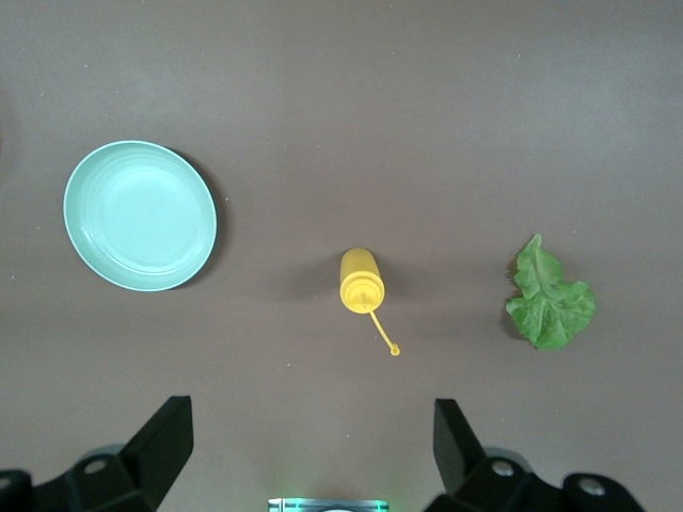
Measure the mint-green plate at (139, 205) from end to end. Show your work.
Physical span ≈ 19.8 cm
Endpoints: (64, 216), (216, 216)
Apparent span = 216 - 64 = 152 px
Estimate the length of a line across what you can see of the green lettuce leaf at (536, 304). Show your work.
Physical span ≈ 9.0 cm
Endpoints: (516, 325), (562, 279)
Apparent span = √((562 - 516)² + (325 - 279)²) = 65 px
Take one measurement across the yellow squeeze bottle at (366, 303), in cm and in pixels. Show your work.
Physical span ≈ 3.7 cm
Endpoints: (347, 308), (382, 300)
Apparent span = √((382 - 347)² + (308 - 300)²) = 36 px
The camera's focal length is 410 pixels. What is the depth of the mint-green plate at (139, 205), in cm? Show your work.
Depth = focal length · physical span / apparent span = 410 · 19.8 / 152 = 53.4 cm
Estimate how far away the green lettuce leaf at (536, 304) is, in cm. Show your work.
Depth = focal length · physical span / apparent span = 410 · 9.0 / 65 = 56.8 cm
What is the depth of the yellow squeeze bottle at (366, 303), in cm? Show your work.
Depth = focal length · physical span / apparent span = 410 · 3.7 / 36 = 42.1 cm
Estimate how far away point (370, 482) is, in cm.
66.2
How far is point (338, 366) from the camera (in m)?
0.61
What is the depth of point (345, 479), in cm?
66.1
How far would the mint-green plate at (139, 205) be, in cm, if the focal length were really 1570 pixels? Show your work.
Depth = focal length · physical span / apparent span = 1570 · 19.8 / 152 = 204.5 cm
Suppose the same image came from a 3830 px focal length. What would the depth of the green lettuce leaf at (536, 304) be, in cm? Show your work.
Depth = focal length · physical span / apparent span = 3830 · 9.0 / 65 = 530.3 cm
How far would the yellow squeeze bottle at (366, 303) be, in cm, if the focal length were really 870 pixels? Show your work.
Depth = focal length · physical span / apparent span = 870 · 3.7 / 36 = 89.4 cm
